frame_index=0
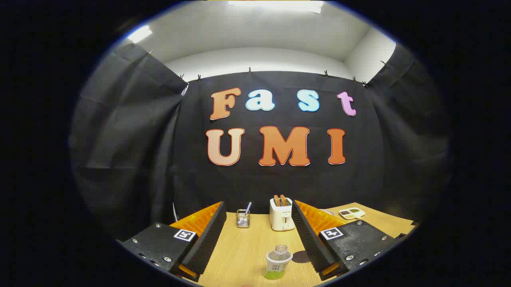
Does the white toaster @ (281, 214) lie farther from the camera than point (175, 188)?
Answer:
No.
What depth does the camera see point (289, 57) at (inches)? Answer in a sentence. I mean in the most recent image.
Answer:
The camera depth at point (289, 57) is 47.4 inches.
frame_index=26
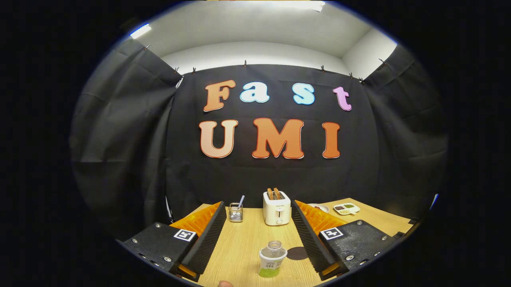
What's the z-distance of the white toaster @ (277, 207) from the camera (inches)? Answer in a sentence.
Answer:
The camera depth at the white toaster @ (277, 207) is 20.9 inches.
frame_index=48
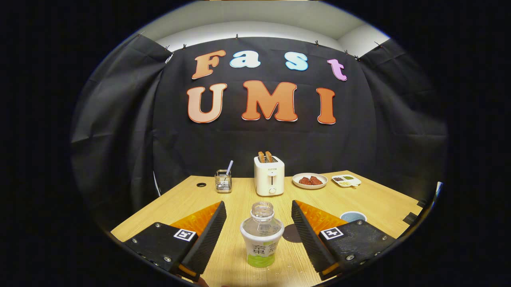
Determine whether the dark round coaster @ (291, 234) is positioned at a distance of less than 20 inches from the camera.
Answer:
Yes.
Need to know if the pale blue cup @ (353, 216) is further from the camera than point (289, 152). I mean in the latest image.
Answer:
No.
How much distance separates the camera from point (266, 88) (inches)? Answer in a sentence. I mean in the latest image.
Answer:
Point (266, 88) appears at a camera distance of 30.1 inches.
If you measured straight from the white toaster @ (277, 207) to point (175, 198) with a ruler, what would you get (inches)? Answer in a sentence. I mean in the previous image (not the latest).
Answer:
The actual distance between the white toaster @ (277, 207) and point (175, 198) is close to 30.6 inches.
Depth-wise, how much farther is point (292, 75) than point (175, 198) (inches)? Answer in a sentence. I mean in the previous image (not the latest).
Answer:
Subtracting the depth of point (175, 198) from that of point (292, 75) gives 7.2 inches.
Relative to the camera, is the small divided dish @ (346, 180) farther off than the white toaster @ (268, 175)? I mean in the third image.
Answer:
Yes.
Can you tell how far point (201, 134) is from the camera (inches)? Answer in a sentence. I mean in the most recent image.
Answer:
The range from the camera to point (201, 134) is 30.4 inches.
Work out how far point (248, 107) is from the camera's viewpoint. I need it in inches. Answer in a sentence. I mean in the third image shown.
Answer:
Point (248, 107) appears at a camera distance of 30.0 inches.
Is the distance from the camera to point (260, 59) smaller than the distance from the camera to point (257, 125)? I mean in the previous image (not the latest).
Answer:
No.
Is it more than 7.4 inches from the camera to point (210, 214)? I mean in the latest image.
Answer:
No.
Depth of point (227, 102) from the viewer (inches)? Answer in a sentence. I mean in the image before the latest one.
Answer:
The depth of point (227, 102) is 36.4 inches.
